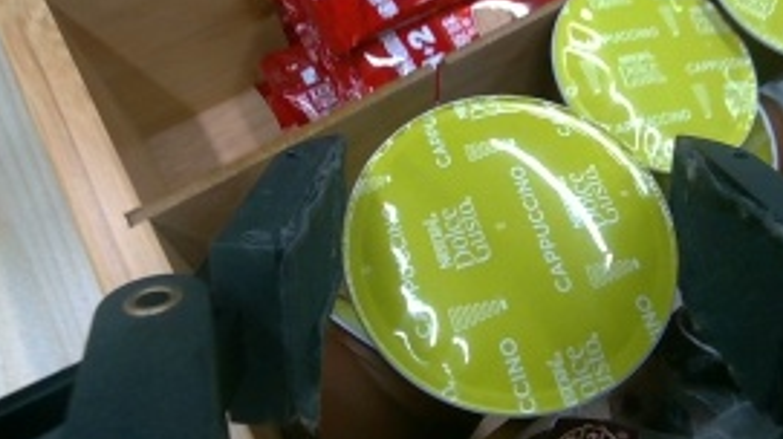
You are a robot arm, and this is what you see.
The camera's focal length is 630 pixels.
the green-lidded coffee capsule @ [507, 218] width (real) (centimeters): 4.4
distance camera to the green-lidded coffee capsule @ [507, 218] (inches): 3.3
